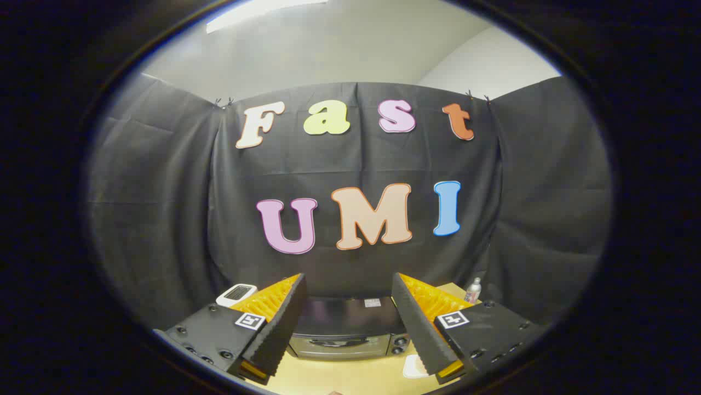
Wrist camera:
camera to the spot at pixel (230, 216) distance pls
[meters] 0.761 m
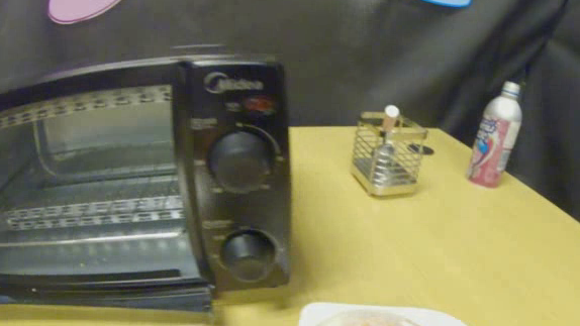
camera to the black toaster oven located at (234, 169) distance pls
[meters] 0.183 m
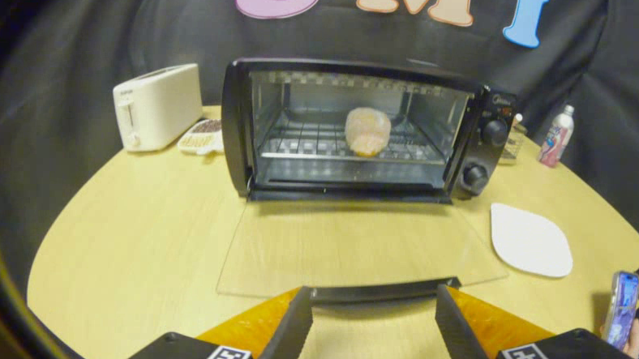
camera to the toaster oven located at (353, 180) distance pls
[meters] 0.337 m
